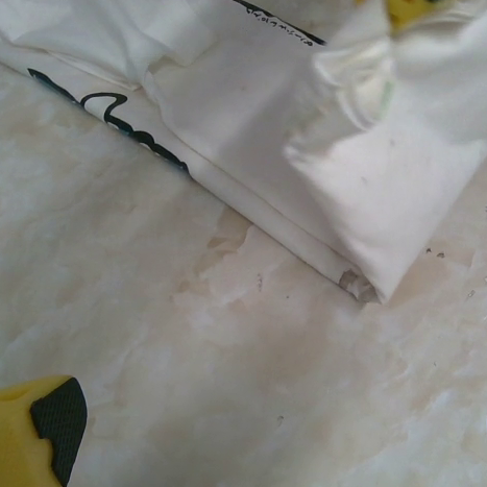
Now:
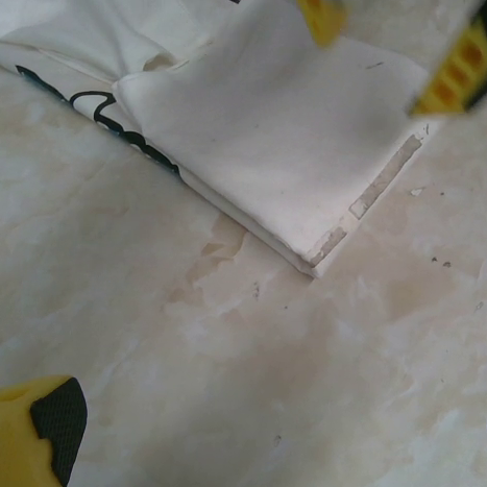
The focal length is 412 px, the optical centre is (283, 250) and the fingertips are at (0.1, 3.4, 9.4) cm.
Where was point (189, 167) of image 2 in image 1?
[199, 163]
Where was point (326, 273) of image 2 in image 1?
[327, 264]
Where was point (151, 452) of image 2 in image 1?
[163, 431]
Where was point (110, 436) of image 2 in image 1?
[124, 417]
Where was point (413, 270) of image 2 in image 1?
[408, 261]
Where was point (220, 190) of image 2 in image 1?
[225, 186]
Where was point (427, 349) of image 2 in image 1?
[420, 335]
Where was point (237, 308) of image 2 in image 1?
[241, 297]
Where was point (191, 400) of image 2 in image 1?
[199, 384]
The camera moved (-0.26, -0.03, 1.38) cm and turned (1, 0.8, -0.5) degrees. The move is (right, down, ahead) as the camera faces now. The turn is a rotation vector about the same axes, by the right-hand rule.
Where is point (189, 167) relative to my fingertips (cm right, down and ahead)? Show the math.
Match in image 1: (199, 163)
Lens distortion: small
With the camera's turn undone = (199, 163) rotated by (-1, -0.8, 0.5) degrees = (194, 169)
Disparity in x = 194 - 189 = 5 px, too small to triangulate
Estimated depth ≈ 27.5 cm
Right of the camera = (x - centre x) × depth / focal length = (189 - 283) × 27.5 / 412 = -6.3 cm
Down from the camera = (y - centre y) × depth / focal length = (167 - 250) × 27.5 / 412 = -5.5 cm
Offset = (right, down, depth) - fingertips = (-6.3, -5.5, 27.5) - (0.1, 3.4, 9.4) = (-6.4, -8.9, 18.1) cm
Between the fingers? no
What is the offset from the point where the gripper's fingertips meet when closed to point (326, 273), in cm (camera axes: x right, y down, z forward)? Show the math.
Match in image 1: (327, 264)
Lens distortion: small
With the camera's turn undone = (327, 264) rotated by (-1, -0.8, 0.5) degrees = (321, 272)
Disparity in x = 321 - 326 = -5 px, too small to triangulate
Estimated depth ≈ 25.0 cm
Right of the camera = (x - centre x) × depth / focal length = (326 - 283) × 25.0 / 412 = 2.6 cm
Down from the camera = (y - centre y) × depth / focal length = (273 - 250) × 25.0 / 412 = 1.4 cm
Offset = (right, down, depth) - fingertips = (2.6, 1.4, 25.0) - (0.1, 3.4, 9.4) = (2.5, -2.0, 15.6) cm
Between the fingers? no
